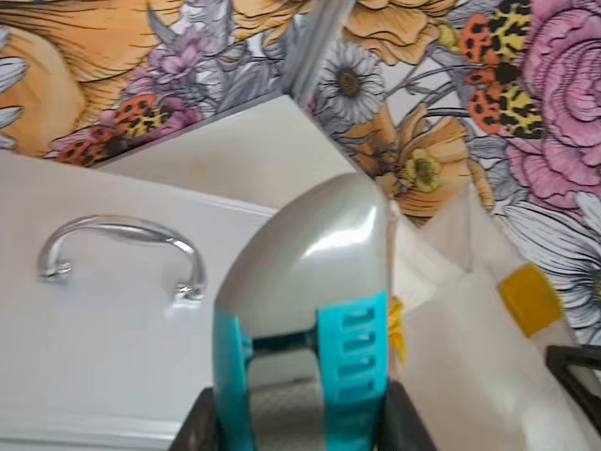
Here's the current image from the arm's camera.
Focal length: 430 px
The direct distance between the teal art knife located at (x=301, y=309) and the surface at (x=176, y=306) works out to 0.227 m.
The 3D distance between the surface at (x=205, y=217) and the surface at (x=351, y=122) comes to 0.440 m.
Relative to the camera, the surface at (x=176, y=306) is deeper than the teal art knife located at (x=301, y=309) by 0.209 m.
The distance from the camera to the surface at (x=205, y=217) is 0.332 m.
